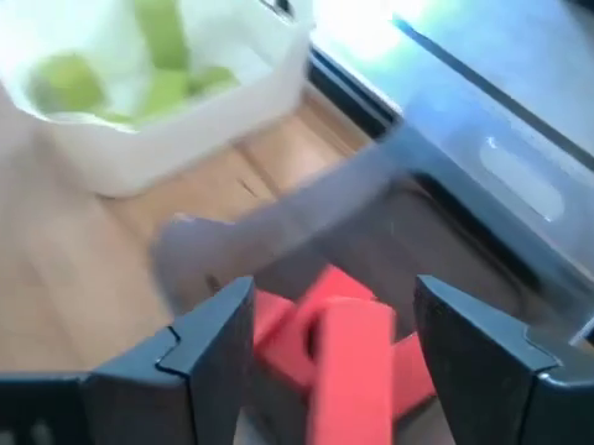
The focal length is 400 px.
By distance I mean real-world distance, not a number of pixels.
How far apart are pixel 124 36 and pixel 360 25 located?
71.78 inches

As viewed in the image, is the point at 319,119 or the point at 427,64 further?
the point at 427,64

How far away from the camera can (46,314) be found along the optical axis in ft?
0.765

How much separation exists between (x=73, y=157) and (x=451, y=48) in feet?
6.491

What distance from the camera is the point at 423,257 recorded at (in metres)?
0.262

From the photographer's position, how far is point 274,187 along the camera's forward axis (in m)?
0.295

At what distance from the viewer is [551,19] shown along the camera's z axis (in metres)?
2.041

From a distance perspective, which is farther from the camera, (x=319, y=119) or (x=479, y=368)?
(x=319, y=119)

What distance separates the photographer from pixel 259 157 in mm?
309

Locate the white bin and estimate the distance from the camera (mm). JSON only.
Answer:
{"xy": [181, 136], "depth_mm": 272}

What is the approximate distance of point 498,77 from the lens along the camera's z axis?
1.759 m

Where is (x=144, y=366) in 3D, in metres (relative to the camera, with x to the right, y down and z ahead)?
(-0.023, 0.022, 0.060)

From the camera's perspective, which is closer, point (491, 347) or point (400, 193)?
point (491, 347)

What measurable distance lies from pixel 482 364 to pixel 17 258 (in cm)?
27.4

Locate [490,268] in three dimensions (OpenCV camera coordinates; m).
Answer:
(0.126, 0.030, 0.257)

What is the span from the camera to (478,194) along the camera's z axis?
0.834 feet

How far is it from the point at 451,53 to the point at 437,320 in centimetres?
203.2

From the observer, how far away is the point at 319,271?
25.2cm
